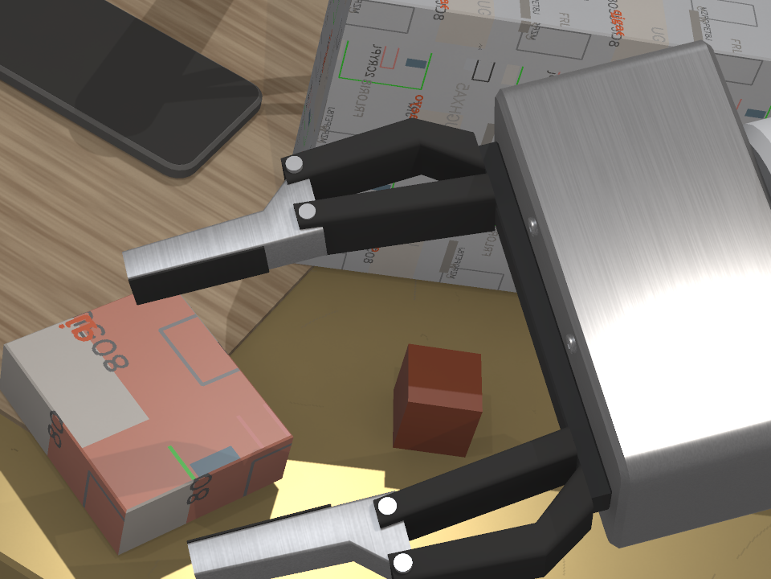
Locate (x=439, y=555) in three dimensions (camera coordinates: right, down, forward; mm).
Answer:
(13, 64, 497)

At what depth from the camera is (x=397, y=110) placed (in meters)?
0.826

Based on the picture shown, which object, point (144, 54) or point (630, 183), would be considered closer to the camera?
point (630, 183)

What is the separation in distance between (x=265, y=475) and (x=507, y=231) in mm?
289

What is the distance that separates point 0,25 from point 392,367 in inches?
9.80

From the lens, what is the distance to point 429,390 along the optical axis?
0.825 m

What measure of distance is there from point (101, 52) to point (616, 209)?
0.478m

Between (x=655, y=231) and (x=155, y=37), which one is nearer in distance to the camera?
(x=655, y=231)

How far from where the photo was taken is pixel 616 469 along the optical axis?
1.614ft

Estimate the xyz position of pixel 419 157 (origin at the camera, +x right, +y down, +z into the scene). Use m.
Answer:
(0.009, -0.036, 0.555)

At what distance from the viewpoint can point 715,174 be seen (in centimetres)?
51.9

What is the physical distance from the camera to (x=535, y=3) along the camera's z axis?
2.628 feet

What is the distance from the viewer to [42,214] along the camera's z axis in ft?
2.897

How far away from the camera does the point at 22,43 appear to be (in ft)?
3.081

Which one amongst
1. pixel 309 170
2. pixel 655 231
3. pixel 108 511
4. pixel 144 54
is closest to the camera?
pixel 655 231

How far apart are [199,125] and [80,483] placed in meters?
0.211

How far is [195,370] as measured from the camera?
2.642 feet
